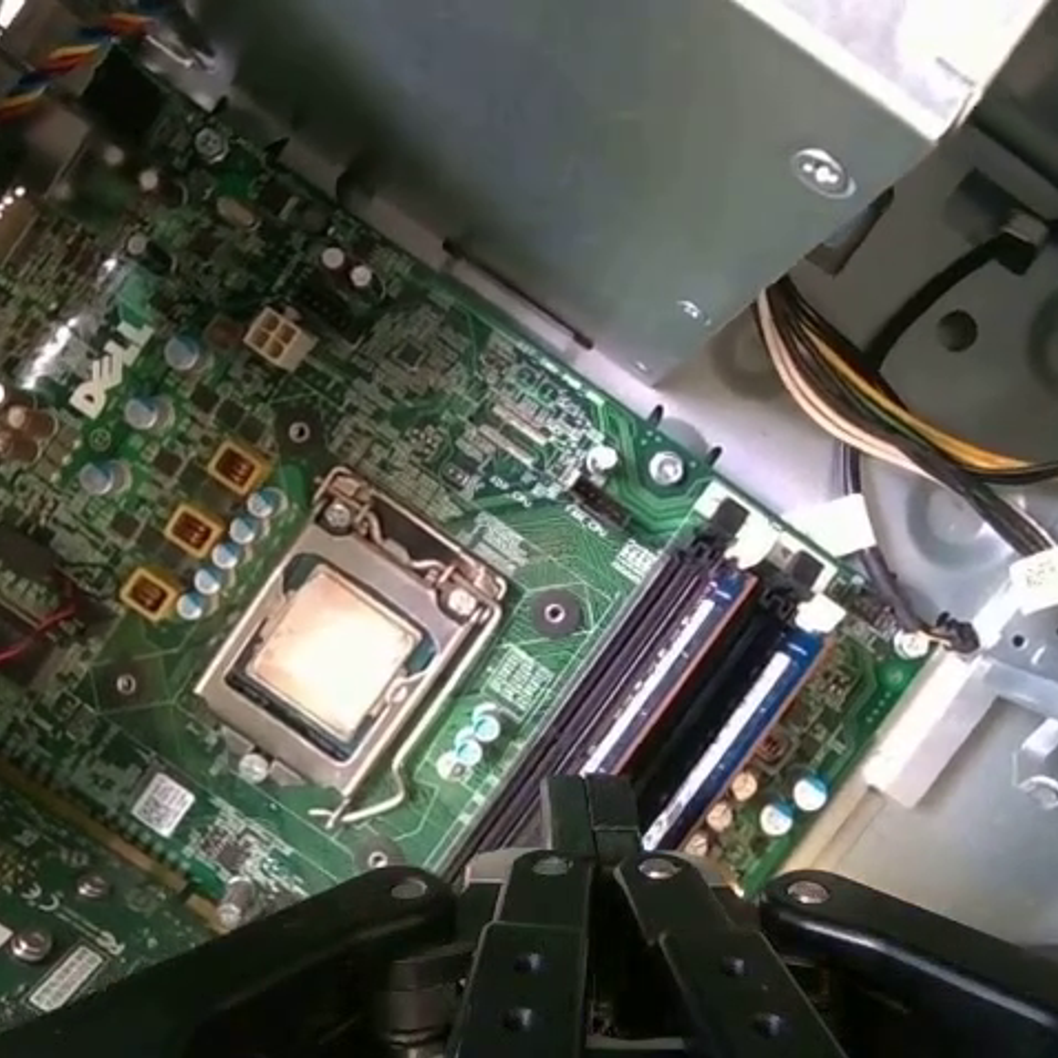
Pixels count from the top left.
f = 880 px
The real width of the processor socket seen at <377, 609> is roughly 5 cm.
